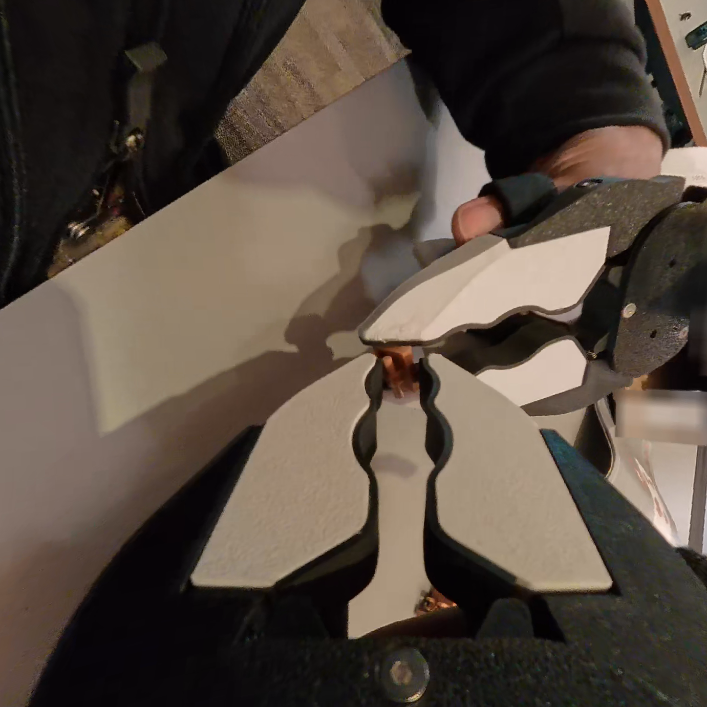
Comparing the surface at (128,239) with the surface at (589,256), the nearer to the camera is the surface at (589,256).
Comparing the surface at (5,673) with the surface at (184,125), the nearer to the camera is the surface at (5,673).
The estimated depth of the surface at (368,191) from the camera is 0.24 m.
Measured from the camera, the surface at (94,664) is 0.05 m away.
